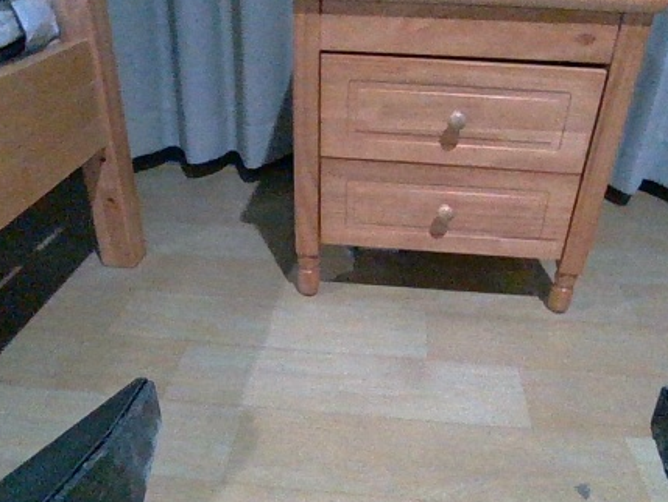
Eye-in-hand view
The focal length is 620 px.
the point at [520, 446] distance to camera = 0.733 meters
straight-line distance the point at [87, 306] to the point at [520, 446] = 0.659 meters
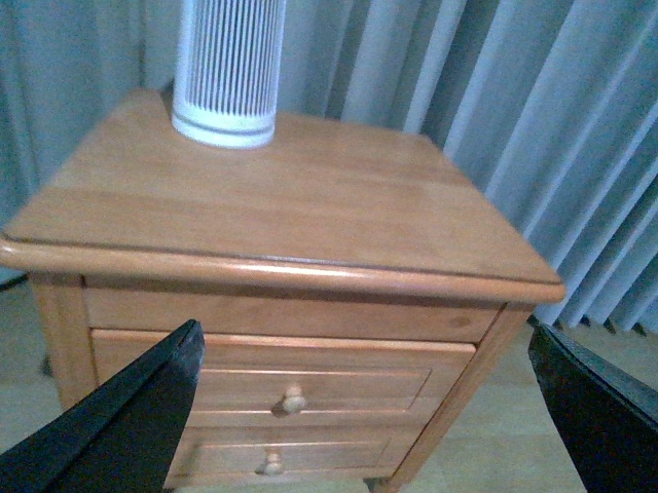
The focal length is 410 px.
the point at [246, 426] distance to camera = 0.453 meters
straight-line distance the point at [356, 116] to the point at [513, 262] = 0.416 meters
